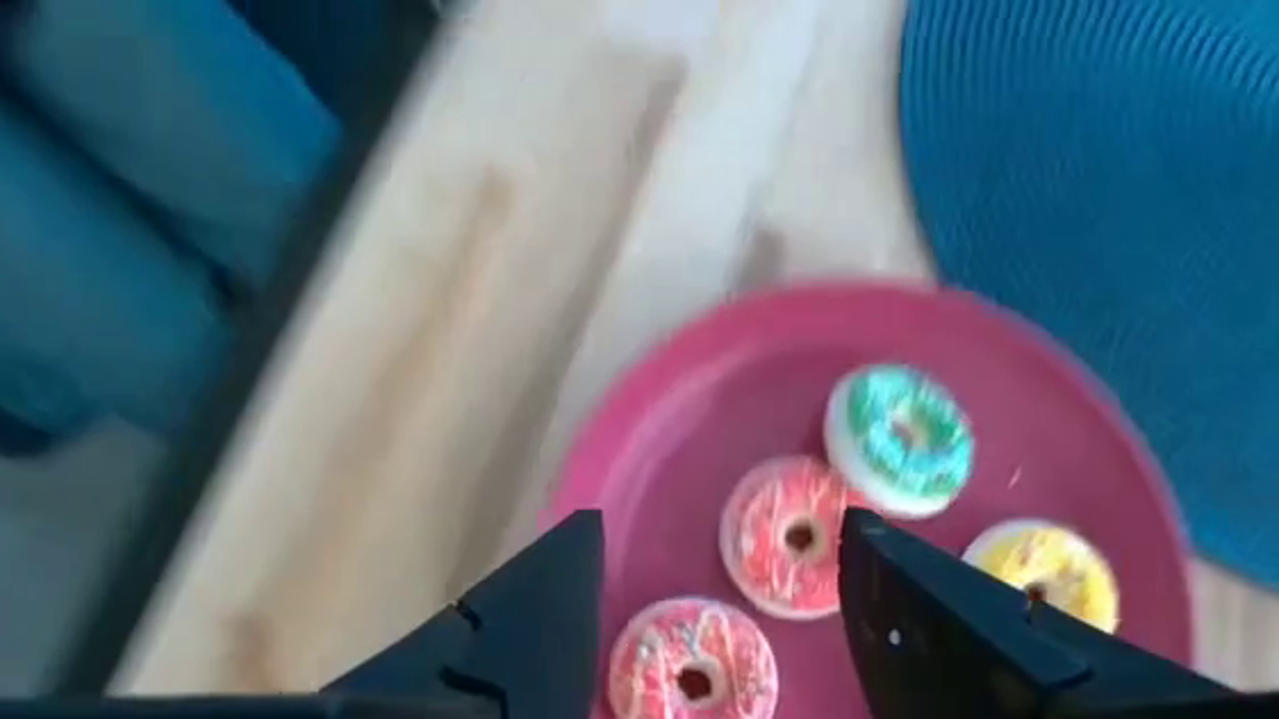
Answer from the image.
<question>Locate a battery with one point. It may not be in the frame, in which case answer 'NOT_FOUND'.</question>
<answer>NOT_FOUND</answer>
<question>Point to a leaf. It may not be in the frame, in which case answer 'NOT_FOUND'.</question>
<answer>NOT_FOUND</answer>
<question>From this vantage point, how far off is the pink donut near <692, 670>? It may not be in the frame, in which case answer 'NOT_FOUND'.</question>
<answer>Around 20.4cm.</answer>
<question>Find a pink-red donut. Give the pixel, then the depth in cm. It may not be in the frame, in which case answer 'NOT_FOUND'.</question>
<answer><784, 535>, 21.2cm</answer>
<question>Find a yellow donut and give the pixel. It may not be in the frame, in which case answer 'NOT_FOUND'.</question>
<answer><1038, 567></answer>
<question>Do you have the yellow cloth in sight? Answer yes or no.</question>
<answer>No.</answer>
